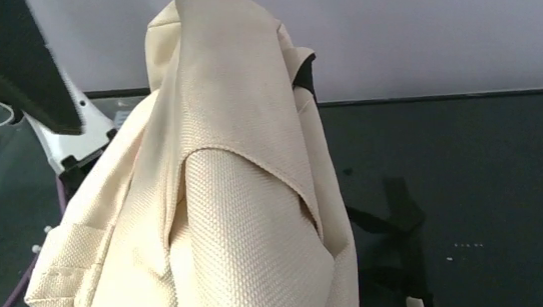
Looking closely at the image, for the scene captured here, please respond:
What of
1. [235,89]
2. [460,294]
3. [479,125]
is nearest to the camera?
[235,89]

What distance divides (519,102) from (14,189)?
73.3cm

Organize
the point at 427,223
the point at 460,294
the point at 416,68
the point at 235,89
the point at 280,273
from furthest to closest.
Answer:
the point at 416,68 > the point at 427,223 > the point at 460,294 > the point at 235,89 > the point at 280,273

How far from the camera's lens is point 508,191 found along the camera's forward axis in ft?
1.73

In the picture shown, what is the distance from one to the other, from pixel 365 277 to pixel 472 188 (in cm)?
18.9

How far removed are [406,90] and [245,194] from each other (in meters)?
0.66

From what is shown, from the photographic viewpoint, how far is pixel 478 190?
532 millimetres

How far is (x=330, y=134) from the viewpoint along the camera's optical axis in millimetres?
625

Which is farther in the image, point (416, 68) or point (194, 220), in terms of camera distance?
point (416, 68)

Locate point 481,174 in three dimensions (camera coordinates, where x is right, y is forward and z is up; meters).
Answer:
(0.265, 0.550, -0.027)

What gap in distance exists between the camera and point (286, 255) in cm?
10.5

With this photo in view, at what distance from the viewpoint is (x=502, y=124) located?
0.62 meters

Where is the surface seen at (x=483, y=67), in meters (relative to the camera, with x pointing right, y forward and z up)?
(0.335, 0.691, 0.136)

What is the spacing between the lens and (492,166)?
558 mm

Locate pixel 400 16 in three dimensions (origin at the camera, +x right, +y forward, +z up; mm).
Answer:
(187, 634, 199)

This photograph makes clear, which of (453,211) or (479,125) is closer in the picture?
(453,211)

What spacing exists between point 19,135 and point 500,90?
2.544 ft

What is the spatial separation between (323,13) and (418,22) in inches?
5.53

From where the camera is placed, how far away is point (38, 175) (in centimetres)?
59.6

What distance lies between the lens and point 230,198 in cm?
10.9

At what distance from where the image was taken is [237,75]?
0.14m

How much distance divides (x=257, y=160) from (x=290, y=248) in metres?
0.03

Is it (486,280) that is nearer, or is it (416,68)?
(486,280)
